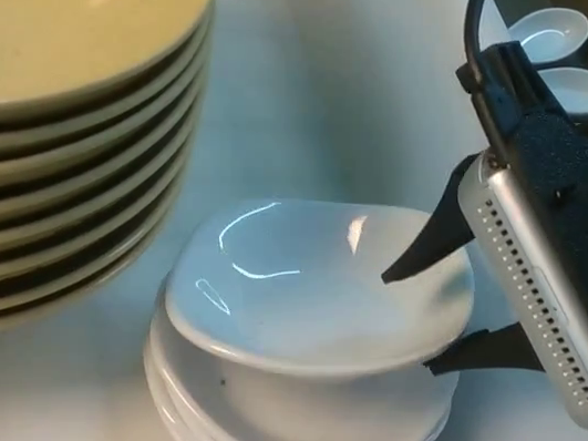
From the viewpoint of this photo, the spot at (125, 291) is 20.1 in away.
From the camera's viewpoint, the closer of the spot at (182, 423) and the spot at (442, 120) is the spot at (182, 423).
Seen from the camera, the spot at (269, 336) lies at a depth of 16.4 in.
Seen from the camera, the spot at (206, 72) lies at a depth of 16.0 in.
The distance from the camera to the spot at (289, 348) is 16.1 in.
